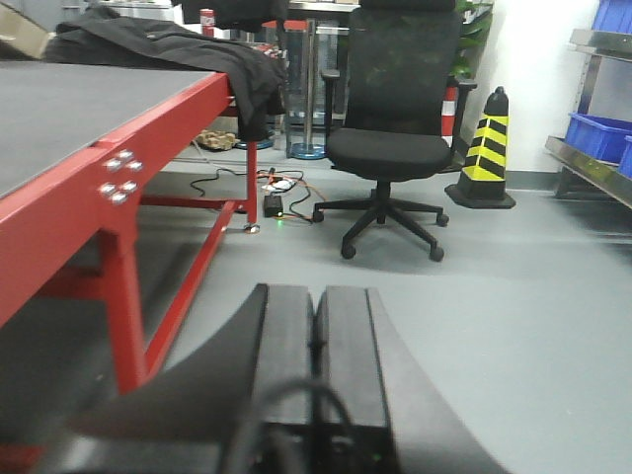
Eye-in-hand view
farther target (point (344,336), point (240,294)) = Point (240,294).
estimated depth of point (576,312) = 171cm.
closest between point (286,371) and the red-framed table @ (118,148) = Point (286,371).
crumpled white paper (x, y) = Not in frame.
